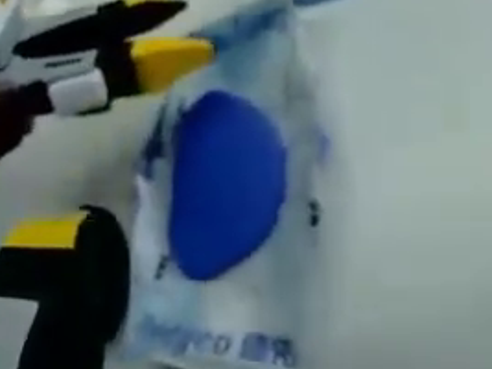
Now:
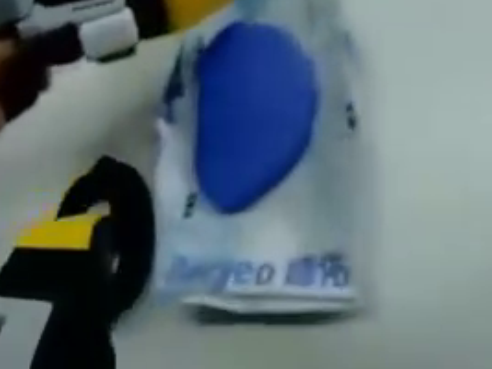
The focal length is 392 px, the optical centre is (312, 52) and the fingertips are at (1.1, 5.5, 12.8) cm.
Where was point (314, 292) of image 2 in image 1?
out of view
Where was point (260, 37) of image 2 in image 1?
[237, 112]
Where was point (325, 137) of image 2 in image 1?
[287, 228]
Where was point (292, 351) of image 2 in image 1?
out of view
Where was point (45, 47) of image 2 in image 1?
[19, 100]
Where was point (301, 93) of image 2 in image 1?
[270, 179]
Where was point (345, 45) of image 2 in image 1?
[316, 138]
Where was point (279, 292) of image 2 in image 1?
[234, 364]
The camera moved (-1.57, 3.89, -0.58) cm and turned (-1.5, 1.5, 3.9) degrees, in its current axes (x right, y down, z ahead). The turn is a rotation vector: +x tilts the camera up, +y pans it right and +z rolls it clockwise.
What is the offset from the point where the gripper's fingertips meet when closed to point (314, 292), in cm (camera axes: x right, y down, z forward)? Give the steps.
In image 1: out of view, so can't triangulate
Depth by eye ≈ 13.6 cm
Right of the camera ≈ 0.1 cm
Down from the camera ≈ 9.6 cm
From the fingertips = (right, down, depth) − fingertips = (0.1, 9.6, 13.6) − (1.1, 5.5, 12.8) = (-1.0, 4.1, 0.8) cm
Between the fingers? no
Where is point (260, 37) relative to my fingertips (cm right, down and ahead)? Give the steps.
In image 1: (237, 112)
Lens distortion: small
Without the rotation = (237, 112) rotated by (1.5, -1.5, -3.9) degrees = (231, 107)
Parallax in y = 107 − 37 = 70 px
Pixels from centre = 107 − 52 = 55 px
Depth = (focal length × move down − pixels from centre × move ahead) / parallax = (392 × 3.89 − 55 × (-0.58)) / 70 = (1524.88 − (-31.9)) / 70 = 1556.78 / 70 = 22.2 cm
Right of the camera = (x − centre x) × depth / focal length = (260 − 312) × 22.2 / 392 = -2.9 cm
Down from the camera = (y − centre y) × depth / focal length = (37 − 52) × 22.2 / 392 = -0.8 cm
From the fingertips = (right, down, depth) − fingertips = (-2.9, -0.8, 22.2) − (1.1, 5.5, 12.8) = (-4.0, -6.3, 9.4) cm
Between the fingers? no
